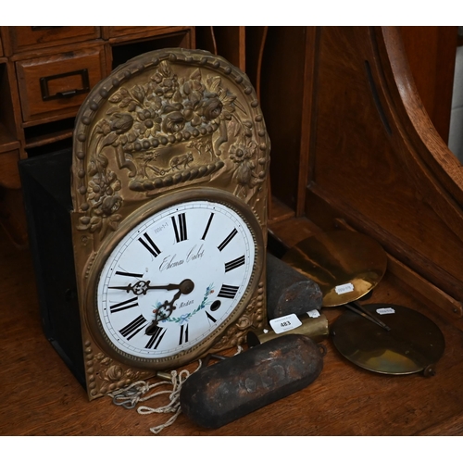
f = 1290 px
Q: What's the distance from my viewpoint to the roman numeral dial at <177, 280>?
A: 1.40 meters
Q: Compute the depth difference, point <40, 99> minus the brass bezel ring around dial at <128, 228>.
A: 0.24 meters
Q: I'd like the distance from the camera to the brass pendulum disc at <392, 344>.
A: 1.46 meters
Q: Looking at this photo, what's the depth of point <137, 319>?
A: 1.39 meters
Q: What's the range from the camera to the embossed brass clock case?
A: 1.34 meters
Q: What's the depth to point <375, 346>?
A: 1.46 meters
Q: need distance the embossed brass clock case at <160, 170> to the brass bezel ring around dial at <128, 228>
A: 0.07 meters
